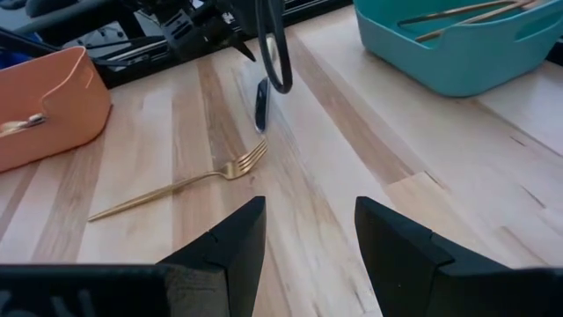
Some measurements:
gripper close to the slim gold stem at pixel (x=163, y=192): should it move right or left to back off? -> Right.
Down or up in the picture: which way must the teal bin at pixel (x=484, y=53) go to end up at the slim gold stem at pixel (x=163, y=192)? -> Down.
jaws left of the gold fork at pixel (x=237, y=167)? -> Nope.
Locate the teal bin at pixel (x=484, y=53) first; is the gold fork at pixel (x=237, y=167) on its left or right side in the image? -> Left.
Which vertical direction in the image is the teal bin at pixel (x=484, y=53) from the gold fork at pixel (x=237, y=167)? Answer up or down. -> Up.
